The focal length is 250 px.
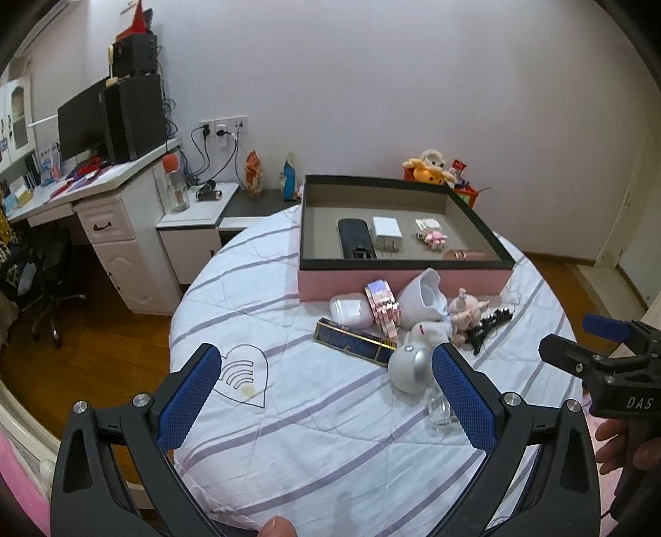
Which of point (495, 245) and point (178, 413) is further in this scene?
point (495, 245)

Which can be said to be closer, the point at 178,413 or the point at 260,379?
the point at 178,413

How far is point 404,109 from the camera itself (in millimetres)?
972

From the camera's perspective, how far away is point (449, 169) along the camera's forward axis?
1.136 meters

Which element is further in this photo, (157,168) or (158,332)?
(158,332)

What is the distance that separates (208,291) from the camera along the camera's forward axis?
28.6 centimetres

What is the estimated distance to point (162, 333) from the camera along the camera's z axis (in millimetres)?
1025

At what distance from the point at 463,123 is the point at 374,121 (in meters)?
0.473

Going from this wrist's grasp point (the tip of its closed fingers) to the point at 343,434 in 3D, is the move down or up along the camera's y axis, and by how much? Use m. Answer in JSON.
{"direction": "down", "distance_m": 0.098}

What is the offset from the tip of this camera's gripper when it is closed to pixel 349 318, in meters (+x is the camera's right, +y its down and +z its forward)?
(0.025, 0.013, 0.124)

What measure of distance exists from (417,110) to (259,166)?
801mm

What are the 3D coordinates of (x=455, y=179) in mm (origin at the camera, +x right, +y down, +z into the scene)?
(559, -394, 934)

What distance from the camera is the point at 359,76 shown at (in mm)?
874

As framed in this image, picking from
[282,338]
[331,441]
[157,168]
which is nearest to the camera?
[331,441]

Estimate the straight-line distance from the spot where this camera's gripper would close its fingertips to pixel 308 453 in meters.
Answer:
0.113

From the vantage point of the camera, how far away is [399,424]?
18.3 cm

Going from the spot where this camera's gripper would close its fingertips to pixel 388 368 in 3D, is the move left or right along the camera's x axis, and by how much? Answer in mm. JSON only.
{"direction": "right", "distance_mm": 57}

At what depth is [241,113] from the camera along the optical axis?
97.4 cm

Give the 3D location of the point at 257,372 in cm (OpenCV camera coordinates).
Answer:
(-6.1, 9.2, 21.5)

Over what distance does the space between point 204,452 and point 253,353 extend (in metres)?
0.109

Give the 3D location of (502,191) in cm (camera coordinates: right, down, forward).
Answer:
(109.6, -49.4, 122.7)

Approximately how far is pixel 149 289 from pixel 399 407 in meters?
1.153

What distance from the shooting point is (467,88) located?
2.816ft

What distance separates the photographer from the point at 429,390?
0.206 meters

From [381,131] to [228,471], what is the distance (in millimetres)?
1273

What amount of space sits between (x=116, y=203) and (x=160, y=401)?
0.955m

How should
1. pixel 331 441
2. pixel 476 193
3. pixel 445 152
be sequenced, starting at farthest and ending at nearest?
1. pixel 445 152
2. pixel 476 193
3. pixel 331 441
